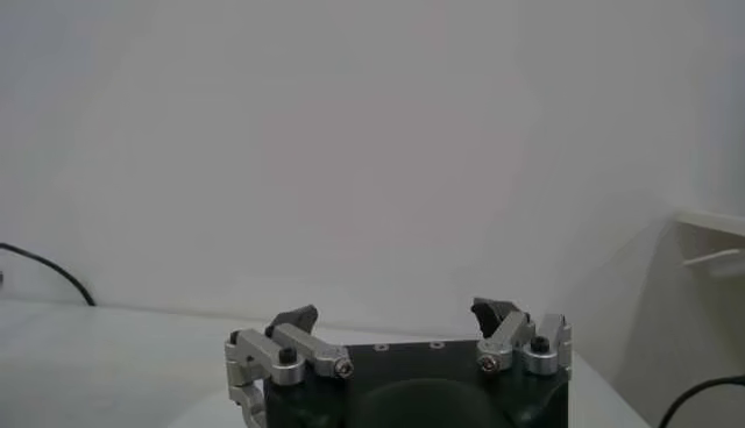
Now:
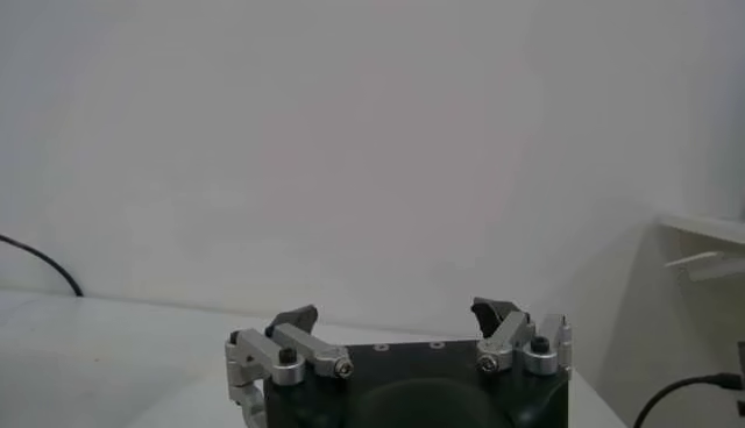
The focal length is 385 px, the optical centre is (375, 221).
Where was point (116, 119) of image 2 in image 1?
[125, 127]
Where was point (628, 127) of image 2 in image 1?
[642, 124]
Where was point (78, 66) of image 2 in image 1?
[86, 75]
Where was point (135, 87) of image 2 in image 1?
[143, 95]
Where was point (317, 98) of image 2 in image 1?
[326, 101]
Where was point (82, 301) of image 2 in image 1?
[94, 311]
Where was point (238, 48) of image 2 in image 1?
[246, 53]
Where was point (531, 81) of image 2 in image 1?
[543, 80]
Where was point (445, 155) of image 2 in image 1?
[457, 156]
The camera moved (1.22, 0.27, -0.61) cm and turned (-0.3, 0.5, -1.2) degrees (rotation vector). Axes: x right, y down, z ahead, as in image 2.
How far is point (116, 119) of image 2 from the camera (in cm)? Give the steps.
In image 1: (125, 127)
Lens distortion: small
With the camera's turn undone = (125, 127) rotated by (0.3, -0.5, 1.2) degrees = (122, 119)
Shift in x = 122 − 116 = 6 px, too small to triangulate
Depth by eye ≈ 53.9 cm
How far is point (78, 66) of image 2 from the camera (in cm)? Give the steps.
In image 1: (86, 75)
Lens distortion: small
With the camera's turn undone = (86, 75) rotated by (0.3, -0.5, 1.2) degrees = (83, 66)
Shift in x = 83 − 78 = 5 px, too small to triangulate
Depth by eye ≈ 52.8 cm
